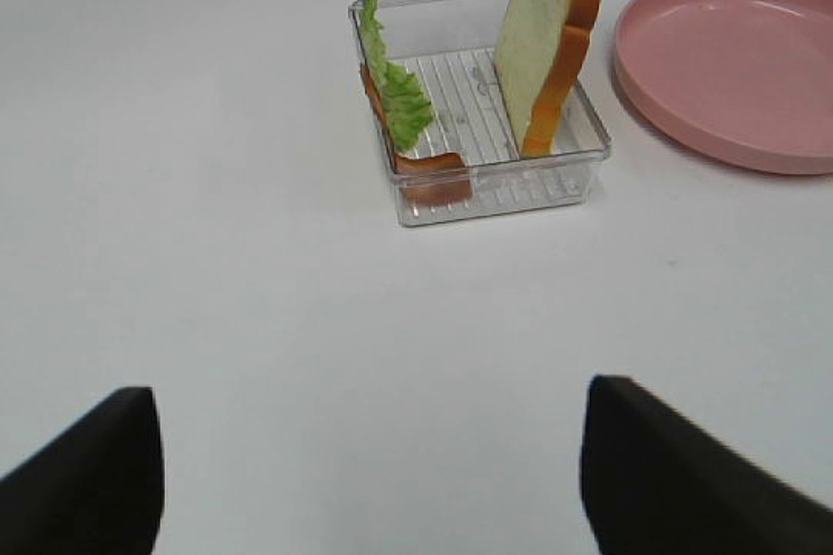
- To reach the bread slice at pixel x=544, y=39, how far do I go left or right, up or down, forward or back?
- Right 0.114 m / up 0.019 m / forward 0.375 m.
- Is the tray at pixel x=495, y=193 found on the right side of the jaws from the camera's view? True or false?
- True.
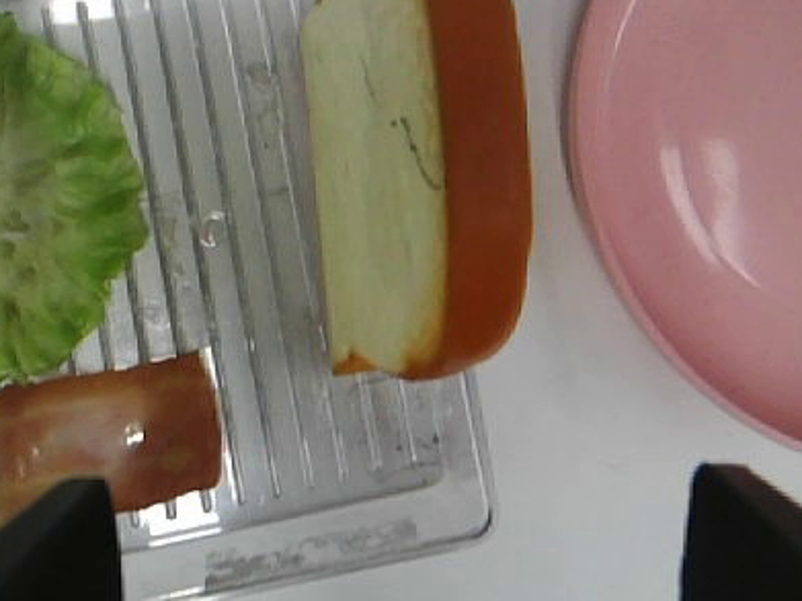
- To reach the bread, how far do I go left or right, up or down, forward or back?
- Right 0.005 m / up 0.026 m / forward 0.100 m.
